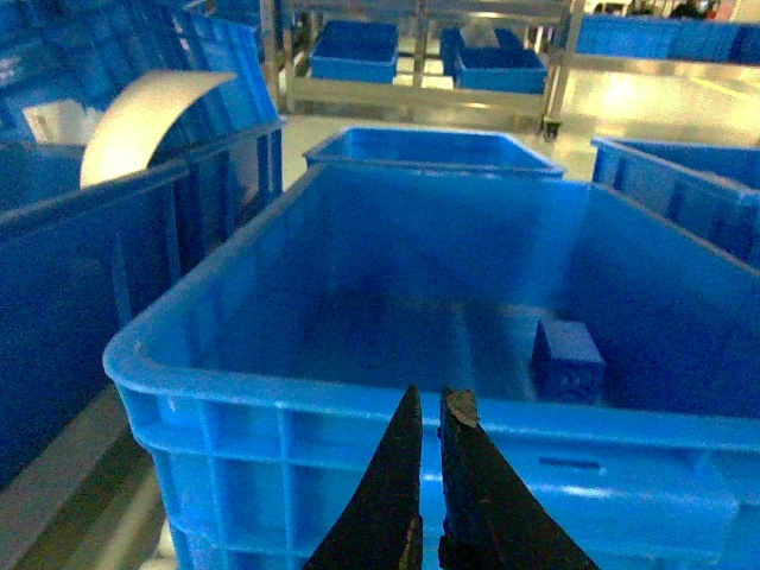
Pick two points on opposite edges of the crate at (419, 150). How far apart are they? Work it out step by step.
Actual span ~ 31.7 cm
Edge pixels: (318, 145), (541, 156)
Span in pixels = sqrt((541 - 318)**2 + (156 - 145)**2) = 223 px
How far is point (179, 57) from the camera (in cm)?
57.4
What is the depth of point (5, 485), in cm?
30.7
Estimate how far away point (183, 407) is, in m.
0.16
